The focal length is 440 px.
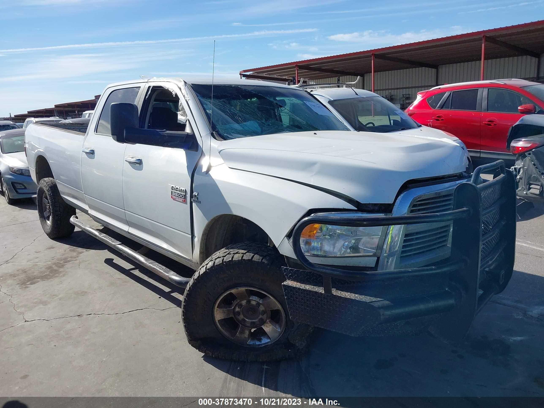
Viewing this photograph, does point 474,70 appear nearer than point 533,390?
No

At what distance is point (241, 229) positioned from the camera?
3.22 m

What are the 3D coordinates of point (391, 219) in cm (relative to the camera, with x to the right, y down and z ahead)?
(58, 7, 215)

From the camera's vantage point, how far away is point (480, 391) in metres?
2.63

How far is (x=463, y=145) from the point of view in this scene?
4.18 m

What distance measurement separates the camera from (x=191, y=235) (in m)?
3.21

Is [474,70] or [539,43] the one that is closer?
[539,43]

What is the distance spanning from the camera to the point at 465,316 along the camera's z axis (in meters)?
2.31

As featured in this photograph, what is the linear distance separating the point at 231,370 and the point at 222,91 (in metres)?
2.15

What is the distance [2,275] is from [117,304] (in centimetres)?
184

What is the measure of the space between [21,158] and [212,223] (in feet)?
26.5

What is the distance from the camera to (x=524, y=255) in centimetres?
481

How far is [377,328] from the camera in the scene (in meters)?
2.29

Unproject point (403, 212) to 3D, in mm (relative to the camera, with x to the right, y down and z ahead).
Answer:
(688, 43, 2326)

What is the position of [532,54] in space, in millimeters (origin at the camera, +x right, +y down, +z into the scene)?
(11828, -6815, 20234)

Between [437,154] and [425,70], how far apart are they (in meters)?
25.3

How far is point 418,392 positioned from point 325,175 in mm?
1405

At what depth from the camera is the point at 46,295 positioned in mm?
4293

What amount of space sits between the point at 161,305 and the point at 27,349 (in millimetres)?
1085

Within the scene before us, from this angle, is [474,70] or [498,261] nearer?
[498,261]

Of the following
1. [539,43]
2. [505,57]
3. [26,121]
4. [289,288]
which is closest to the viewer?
[289,288]

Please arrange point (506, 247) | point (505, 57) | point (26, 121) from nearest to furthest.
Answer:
point (506, 247), point (26, 121), point (505, 57)

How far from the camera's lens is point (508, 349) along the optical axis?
10.0 ft
